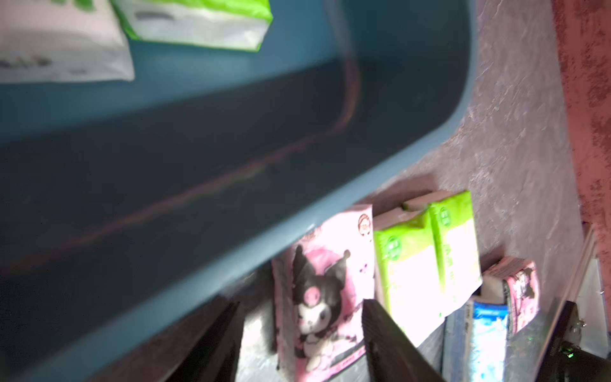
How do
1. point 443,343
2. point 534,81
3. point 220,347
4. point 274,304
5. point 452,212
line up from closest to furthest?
point 220,347
point 274,304
point 452,212
point 443,343
point 534,81

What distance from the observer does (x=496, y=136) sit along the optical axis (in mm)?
246

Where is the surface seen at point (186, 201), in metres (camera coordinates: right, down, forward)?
(-0.050, 0.005, 0.092)

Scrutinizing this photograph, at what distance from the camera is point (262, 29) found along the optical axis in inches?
3.55

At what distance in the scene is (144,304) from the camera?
0.112 feet

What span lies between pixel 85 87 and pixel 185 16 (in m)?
0.045

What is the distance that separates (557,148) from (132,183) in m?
0.558

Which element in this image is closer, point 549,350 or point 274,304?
point 274,304

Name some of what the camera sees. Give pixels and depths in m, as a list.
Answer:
- pink cartoon packet (325, 281): 0.096 m

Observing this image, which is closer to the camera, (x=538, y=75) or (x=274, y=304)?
(x=274, y=304)

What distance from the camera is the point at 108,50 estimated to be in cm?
6.3

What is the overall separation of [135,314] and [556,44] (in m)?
0.599

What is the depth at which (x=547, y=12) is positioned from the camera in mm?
334

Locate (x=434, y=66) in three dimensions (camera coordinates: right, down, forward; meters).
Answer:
(0.062, -0.054, 0.101)

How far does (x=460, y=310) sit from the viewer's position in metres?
0.181

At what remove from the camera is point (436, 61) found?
0.327ft

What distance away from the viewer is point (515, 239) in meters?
0.267
